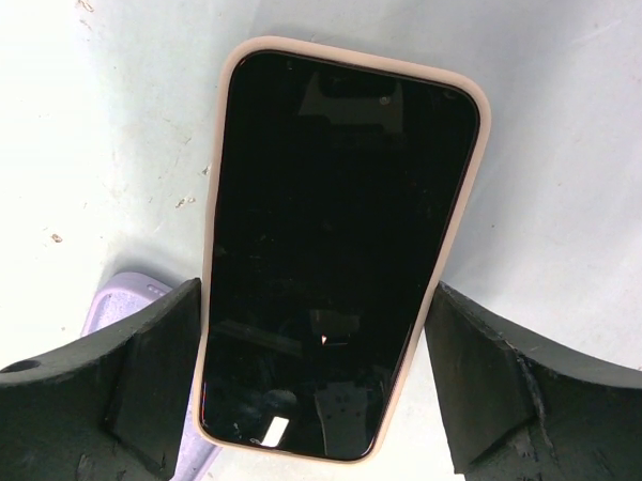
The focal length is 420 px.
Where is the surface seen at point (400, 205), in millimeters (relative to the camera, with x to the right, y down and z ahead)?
(24, -10, 124)

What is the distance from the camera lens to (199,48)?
12.4cm

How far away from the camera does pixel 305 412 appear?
156mm

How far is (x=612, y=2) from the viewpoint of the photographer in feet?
0.351

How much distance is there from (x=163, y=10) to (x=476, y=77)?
0.093 meters

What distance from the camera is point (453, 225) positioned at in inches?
4.98

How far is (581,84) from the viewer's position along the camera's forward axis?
0.116m

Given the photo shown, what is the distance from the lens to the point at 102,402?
0.075 meters

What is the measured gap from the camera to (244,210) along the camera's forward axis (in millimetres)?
126

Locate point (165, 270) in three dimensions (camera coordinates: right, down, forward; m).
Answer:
(-0.061, 0.012, 0.162)

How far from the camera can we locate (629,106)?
117mm

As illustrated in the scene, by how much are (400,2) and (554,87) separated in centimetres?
4.9

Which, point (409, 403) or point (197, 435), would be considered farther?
point (197, 435)

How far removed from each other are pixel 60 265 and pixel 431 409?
0.542 feet

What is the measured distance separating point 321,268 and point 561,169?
0.080 metres

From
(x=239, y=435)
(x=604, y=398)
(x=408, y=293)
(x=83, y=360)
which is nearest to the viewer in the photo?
(x=604, y=398)

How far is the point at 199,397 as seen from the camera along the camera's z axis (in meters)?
0.154

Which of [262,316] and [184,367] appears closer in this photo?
[184,367]

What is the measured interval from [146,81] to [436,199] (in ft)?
0.317

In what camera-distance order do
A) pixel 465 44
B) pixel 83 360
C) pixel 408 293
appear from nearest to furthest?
pixel 83 360, pixel 465 44, pixel 408 293

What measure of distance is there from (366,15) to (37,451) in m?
0.121

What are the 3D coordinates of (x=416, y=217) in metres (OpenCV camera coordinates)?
(0.029, -0.007, 0.126)

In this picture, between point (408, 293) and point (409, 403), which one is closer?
point (408, 293)
